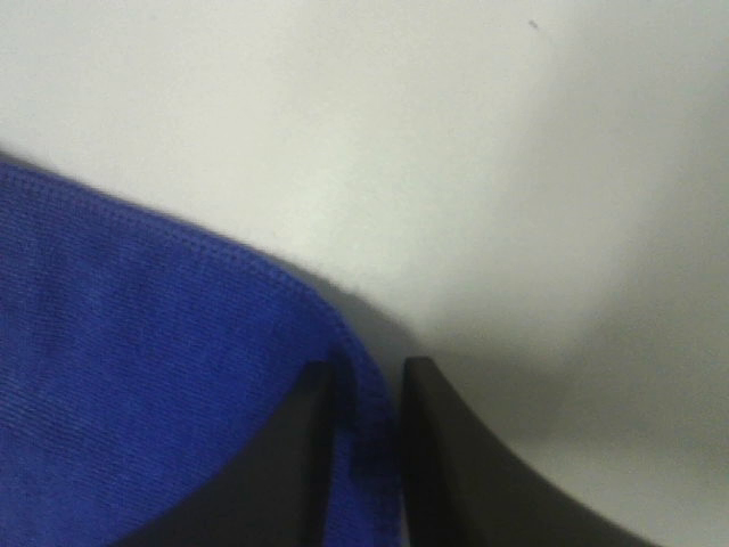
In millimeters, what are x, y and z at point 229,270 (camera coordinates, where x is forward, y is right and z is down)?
(130, -31, 4)

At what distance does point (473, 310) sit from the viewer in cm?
12.0

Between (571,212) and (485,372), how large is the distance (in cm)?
3.7

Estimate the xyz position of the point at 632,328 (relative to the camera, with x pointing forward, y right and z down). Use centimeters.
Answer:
(11.2, 5.2, 1.5)

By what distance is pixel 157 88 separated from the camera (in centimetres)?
13.2

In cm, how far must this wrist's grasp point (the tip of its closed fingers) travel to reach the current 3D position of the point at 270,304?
3.0

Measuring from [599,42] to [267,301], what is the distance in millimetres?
85

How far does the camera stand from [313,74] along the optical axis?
12.2 centimetres

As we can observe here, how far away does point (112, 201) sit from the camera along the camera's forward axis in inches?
5.33

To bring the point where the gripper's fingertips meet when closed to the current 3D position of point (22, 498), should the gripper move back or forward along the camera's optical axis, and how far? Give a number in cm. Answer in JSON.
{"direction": "forward", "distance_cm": 2.8}

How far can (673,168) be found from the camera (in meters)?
0.11

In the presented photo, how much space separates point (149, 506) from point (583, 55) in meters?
0.14

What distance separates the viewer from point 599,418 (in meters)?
0.12

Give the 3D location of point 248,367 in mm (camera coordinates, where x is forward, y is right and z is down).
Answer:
(131, -27, 26)

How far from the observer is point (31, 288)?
14.3cm

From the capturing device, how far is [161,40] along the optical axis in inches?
5.11

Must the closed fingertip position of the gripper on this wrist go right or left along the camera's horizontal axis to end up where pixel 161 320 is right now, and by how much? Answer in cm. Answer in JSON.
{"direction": "left", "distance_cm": 4.8}

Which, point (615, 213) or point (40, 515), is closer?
point (615, 213)

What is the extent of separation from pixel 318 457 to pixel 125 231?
0.08 metres

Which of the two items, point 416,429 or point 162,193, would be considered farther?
point 162,193

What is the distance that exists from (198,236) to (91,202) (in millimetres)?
29

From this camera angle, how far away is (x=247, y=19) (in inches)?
4.88

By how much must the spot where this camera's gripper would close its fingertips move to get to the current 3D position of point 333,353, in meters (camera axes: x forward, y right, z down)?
(0.002, -0.007, -0.010)

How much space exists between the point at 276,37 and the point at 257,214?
0.04m
